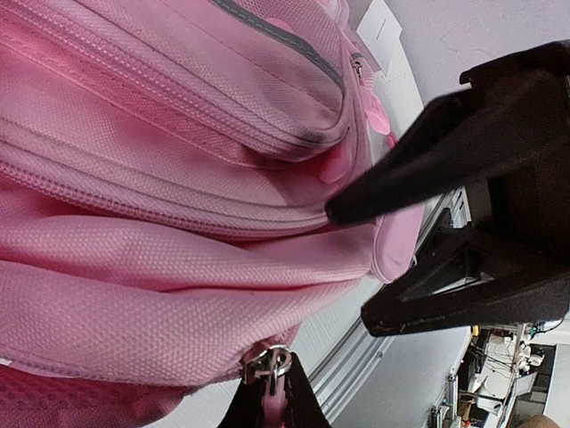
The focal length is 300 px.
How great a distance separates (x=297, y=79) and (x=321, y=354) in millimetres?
332

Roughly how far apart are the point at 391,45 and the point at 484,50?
0.766 ft

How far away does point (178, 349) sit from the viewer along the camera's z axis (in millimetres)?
65

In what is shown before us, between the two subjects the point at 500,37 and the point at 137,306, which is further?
the point at 500,37

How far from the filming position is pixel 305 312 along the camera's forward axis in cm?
9.0

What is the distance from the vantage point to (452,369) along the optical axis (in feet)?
2.381

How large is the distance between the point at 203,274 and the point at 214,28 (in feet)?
0.399

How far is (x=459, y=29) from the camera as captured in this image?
0.480 meters

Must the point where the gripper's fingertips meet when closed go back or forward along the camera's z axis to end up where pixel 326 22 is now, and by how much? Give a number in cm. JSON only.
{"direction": "forward", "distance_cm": 7.5}

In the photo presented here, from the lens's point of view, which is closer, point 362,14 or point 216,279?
point 216,279

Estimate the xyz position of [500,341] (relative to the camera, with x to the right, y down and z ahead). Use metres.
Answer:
(2.490, 1.489, 2.531)

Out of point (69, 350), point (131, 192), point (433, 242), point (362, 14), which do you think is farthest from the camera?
point (433, 242)

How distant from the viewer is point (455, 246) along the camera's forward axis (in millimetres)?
120

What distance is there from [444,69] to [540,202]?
61.1 centimetres

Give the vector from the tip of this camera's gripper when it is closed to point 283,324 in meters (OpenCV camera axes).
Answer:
(0.001, -0.018, -0.010)

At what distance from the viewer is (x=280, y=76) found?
0.463 ft

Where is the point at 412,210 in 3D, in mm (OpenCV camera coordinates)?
(210, 4, 439)

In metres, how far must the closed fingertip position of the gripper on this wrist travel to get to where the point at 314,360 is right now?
0.295

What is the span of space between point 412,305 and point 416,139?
6.0cm

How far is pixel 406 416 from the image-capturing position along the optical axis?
53.5 centimetres

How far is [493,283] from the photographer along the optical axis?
0.084 meters

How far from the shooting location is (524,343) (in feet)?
6.588

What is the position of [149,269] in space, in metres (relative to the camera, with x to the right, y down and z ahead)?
(-0.034, 0.016, 0.075)

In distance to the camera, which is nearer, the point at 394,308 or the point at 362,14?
the point at 394,308

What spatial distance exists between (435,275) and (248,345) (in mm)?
80

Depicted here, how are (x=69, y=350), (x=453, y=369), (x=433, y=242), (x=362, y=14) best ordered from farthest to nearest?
(x=453, y=369) → (x=433, y=242) → (x=362, y=14) → (x=69, y=350)

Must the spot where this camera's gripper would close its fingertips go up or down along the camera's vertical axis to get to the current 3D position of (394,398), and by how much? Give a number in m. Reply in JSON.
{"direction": "down", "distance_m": 0.316}
